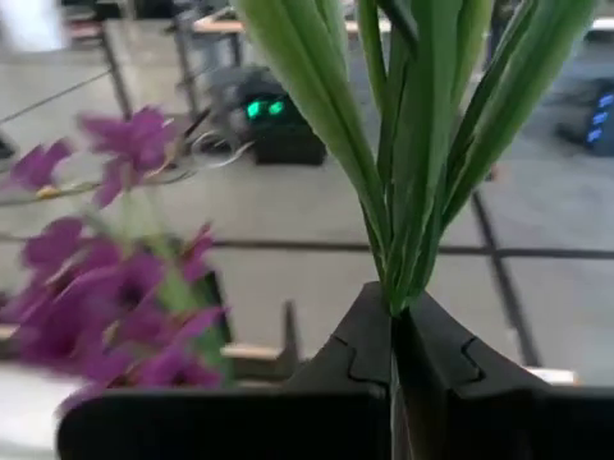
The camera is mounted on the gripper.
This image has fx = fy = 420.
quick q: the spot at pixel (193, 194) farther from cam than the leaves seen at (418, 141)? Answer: Yes
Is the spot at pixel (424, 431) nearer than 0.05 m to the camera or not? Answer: No
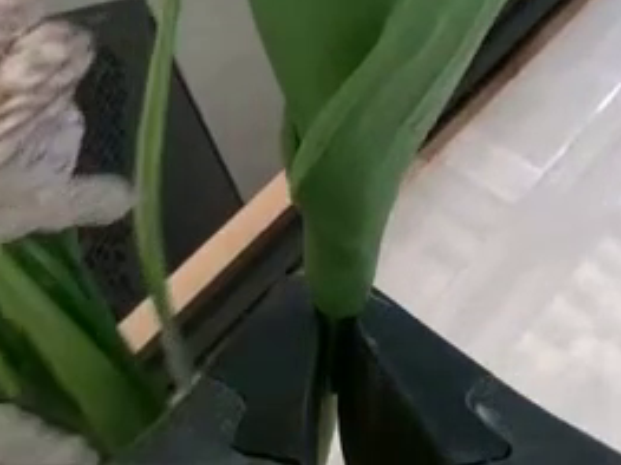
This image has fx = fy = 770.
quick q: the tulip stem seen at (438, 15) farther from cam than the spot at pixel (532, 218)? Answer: No
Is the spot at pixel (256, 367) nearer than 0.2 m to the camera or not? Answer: Yes
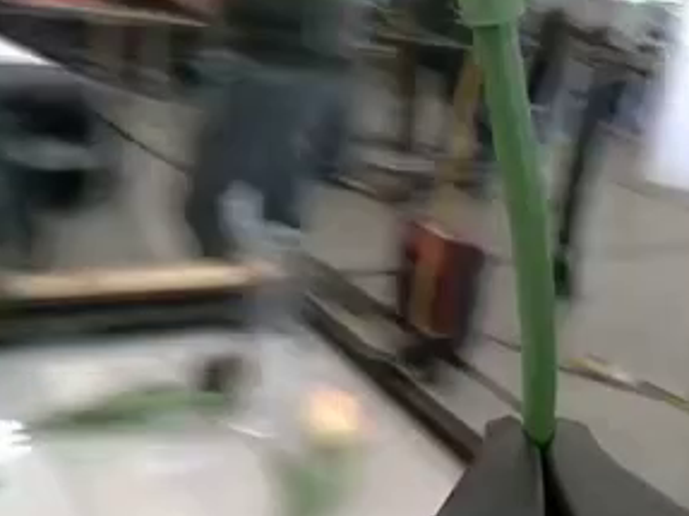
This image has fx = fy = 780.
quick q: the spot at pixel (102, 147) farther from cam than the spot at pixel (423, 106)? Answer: No
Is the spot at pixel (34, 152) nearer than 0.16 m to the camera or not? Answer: No
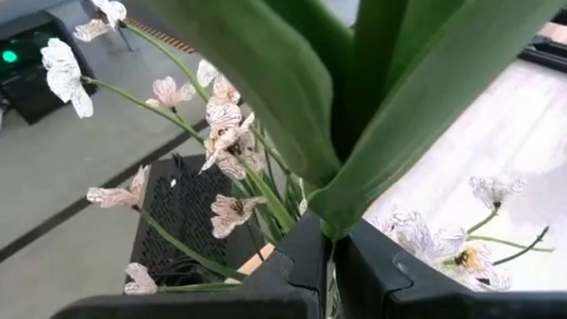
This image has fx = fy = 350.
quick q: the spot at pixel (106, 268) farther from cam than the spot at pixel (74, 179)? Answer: No
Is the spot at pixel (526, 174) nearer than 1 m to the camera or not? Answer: Yes
